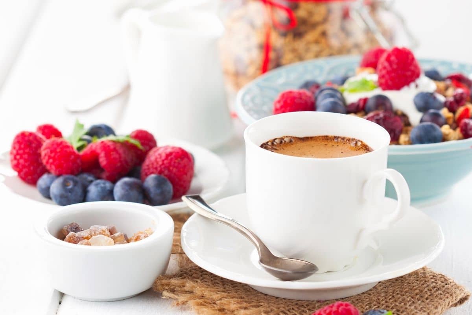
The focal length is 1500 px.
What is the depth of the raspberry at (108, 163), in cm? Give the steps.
Endpoints: (81, 159), (135, 159)
Real size ≈ 2.9 cm
Size in pixels = 135 − 81 = 54 px
Depth = focal length × real size ÷ size in pixels = 1500 × 2.9 ÷ 54 = 80.6 cm
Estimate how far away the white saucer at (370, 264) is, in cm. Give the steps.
Endpoints: (181, 231), (442, 251)
Real size ≈ 12.4 cm
Size in pixels = √((442 − 181)² + (251 − 231)²) = 262 px
Depth = focal length × real size ÷ size in pixels = 1500 × 12.4 ÷ 262 = 71.0 cm
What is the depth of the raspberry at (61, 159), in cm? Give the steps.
Endpoints: (40, 156), (80, 156)
Real size ≈ 2.1 cm
Size in pixels = 80 − 40 = 40 px
Depth = focal length × real size ÷ size in pixels = 1500 × 2.1 ÷ 40 = 78.8 cm
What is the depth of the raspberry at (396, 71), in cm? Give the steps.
Endpoints: (376, 70), (421, 70)
Real size ≈ 2.5 cm
Size in pixels = 421 − 376 = 45 px
Depth = focal length × real size ÷ size in pixels = 1500 × 2.5 ÷ 45 = 83.3 cm
